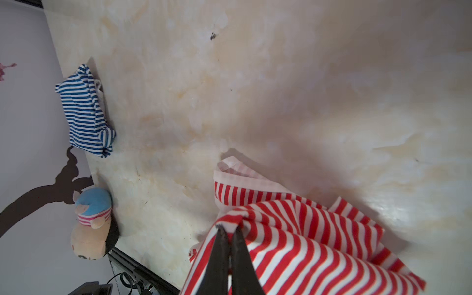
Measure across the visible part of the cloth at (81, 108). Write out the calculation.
Real span ≈ 19.4 cm
Edges: (69, 76), (100, 156)
Apparent span = √((100 - 69)² + (156 - 76)²) = 86 px
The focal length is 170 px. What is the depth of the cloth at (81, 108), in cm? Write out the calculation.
Distance from the camera = focal length · real span / apparent span = 170 · 19.4 / 86 = 38.3 cm
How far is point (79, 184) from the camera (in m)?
0.543
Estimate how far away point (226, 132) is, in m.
0.204
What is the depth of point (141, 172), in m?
0.341
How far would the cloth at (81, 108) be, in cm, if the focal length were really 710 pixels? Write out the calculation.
Distance from the camera = focal length · real span / apparent span = 710 · 19.4 / 86 = 160.2 cm
